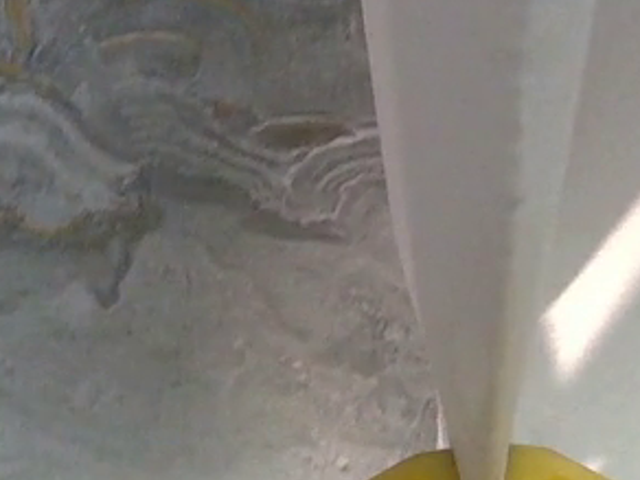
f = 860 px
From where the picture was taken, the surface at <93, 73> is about 14.7 centimeters away.
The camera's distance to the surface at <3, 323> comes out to 14.8 centimeters.
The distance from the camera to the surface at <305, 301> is 15.4 centimeters.
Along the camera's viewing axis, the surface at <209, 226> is 15.1 centimeters out.
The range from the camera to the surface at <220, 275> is 15.2 centimeters.
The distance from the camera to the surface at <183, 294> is 15.1 centimeters.
